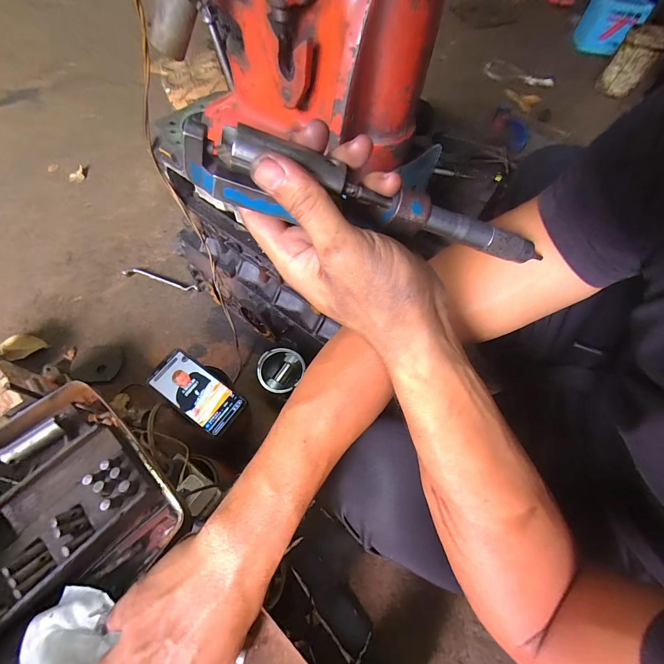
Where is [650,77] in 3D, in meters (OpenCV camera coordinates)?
(1.308, -1.048, 1.305)

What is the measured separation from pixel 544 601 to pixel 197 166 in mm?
323

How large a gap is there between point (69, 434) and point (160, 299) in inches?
22.62

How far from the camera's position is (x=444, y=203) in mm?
718

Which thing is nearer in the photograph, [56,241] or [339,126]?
[339,126]

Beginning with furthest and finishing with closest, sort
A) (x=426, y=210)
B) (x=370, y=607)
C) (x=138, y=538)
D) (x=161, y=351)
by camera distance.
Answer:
(x=161, y=351) > (x=370, y=607) > (x=138, y=538) > (x=426, y=210)

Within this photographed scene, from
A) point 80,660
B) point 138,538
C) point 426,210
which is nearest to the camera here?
point 426,210

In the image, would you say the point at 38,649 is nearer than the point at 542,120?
Yes

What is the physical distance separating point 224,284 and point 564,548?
0.71m

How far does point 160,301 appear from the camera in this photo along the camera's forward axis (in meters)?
0.84

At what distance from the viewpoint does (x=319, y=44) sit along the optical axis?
290mm

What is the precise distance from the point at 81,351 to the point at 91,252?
13.09 inches

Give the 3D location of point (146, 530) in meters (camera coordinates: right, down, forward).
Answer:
(-0.178, 0.191, 0.305)

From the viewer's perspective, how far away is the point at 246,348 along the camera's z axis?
79.6cm

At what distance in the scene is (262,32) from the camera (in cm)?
32.6

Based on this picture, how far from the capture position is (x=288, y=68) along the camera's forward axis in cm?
31.3

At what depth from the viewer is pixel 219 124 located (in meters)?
0.43

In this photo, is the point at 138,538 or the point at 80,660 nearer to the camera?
the point at 80,660

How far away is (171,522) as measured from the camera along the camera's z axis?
0.31 m

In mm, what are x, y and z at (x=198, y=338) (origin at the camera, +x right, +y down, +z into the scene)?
(-335, 17, 794)

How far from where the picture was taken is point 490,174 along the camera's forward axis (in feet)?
2.35

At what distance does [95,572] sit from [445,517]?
1.025 feet

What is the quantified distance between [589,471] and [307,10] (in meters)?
0.49
